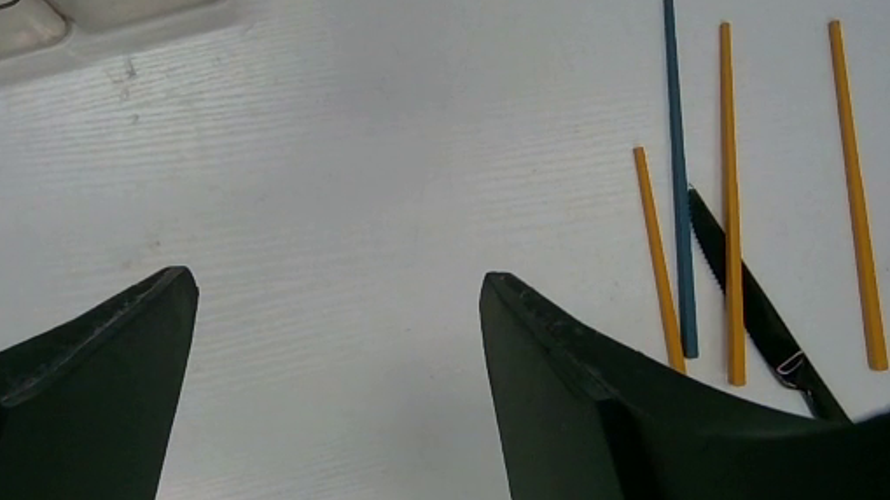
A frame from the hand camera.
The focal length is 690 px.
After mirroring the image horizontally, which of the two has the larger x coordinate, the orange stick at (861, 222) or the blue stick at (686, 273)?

the blue stick

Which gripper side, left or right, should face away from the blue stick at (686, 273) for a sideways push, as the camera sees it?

left

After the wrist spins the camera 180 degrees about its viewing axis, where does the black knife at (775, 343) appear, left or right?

left

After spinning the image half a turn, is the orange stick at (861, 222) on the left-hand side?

yes

